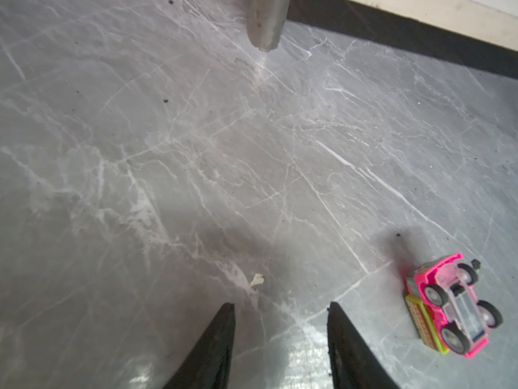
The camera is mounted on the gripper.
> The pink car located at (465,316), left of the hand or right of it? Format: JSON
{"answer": "right"}
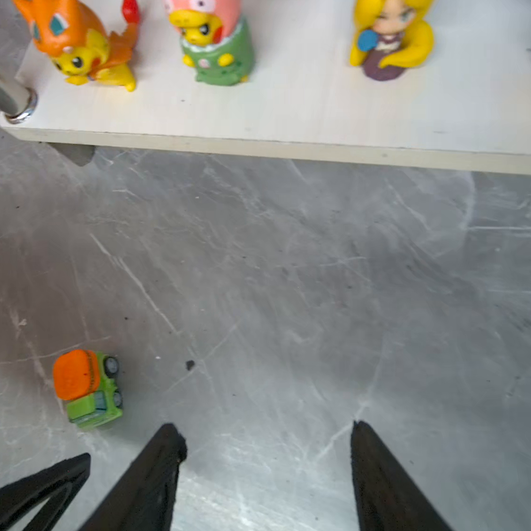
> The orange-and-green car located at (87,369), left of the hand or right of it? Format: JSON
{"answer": "left"}
